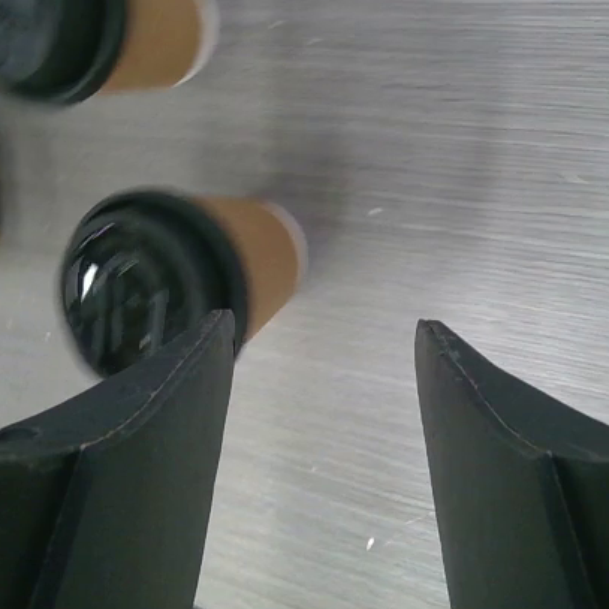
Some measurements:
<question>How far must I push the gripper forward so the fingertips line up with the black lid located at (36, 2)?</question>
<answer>0.138 m</answer>
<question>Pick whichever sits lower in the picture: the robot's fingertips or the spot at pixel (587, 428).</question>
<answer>the spot at pixel (587, 428)</answer>
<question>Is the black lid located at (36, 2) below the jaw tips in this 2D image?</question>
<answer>no</answer>
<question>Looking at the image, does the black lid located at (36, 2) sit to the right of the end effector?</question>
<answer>no</answer>
